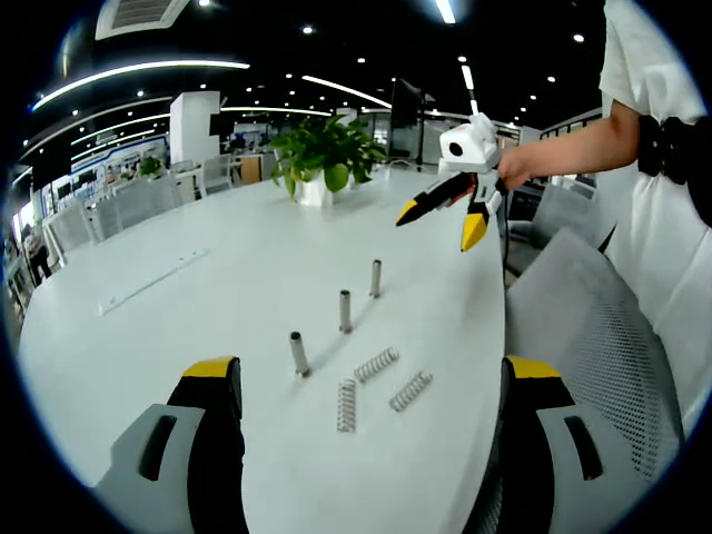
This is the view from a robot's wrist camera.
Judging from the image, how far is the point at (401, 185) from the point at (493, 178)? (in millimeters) 935
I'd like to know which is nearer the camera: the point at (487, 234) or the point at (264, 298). point at (264, 298)
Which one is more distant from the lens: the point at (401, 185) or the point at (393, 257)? point at (401, 185)
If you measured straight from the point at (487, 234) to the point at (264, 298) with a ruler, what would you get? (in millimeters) 603
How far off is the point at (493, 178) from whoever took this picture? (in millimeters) 275
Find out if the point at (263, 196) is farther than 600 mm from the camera yes
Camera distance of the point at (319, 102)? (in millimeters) 5415
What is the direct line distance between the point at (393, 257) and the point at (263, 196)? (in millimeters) 677
